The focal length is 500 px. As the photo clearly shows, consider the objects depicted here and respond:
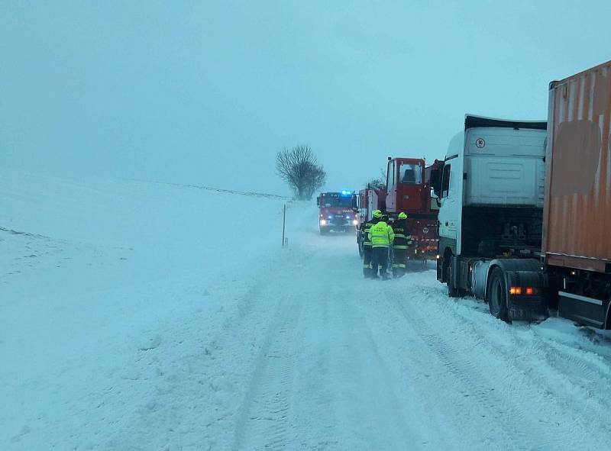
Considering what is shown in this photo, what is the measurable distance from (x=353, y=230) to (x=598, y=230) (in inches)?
1090

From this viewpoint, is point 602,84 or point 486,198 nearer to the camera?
point 602,84

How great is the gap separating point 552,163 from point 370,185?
44.2 ft

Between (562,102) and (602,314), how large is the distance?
2.82m

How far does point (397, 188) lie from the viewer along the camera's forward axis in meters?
16.4

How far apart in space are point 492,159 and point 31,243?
42.6ft

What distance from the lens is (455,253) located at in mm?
10602

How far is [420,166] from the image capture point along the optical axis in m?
16.6

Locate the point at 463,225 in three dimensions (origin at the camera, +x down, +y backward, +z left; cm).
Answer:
(0, -1032, -323)

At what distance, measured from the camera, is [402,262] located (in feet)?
48.6

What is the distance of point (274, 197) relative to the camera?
72.8 meters

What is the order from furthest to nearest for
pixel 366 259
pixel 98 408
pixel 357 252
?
pixel 357 252 → pixel 366 259 → pixel 98 408

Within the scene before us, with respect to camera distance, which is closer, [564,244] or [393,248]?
[564,244]

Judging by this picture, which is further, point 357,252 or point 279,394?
point 357,252

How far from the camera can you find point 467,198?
10234mm

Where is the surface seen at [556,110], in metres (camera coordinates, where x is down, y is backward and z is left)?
(-1.59, -6.95, -3.46)

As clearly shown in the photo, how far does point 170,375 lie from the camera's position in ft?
17.3

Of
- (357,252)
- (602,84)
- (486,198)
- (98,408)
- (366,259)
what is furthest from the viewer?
(357,252)

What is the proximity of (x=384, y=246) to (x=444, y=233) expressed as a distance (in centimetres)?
257

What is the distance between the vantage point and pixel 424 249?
16047 mm

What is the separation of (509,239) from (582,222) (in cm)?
399

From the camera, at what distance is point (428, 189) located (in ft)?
54.0

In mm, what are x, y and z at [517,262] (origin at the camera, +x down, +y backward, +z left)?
(607, -8180, -3436)
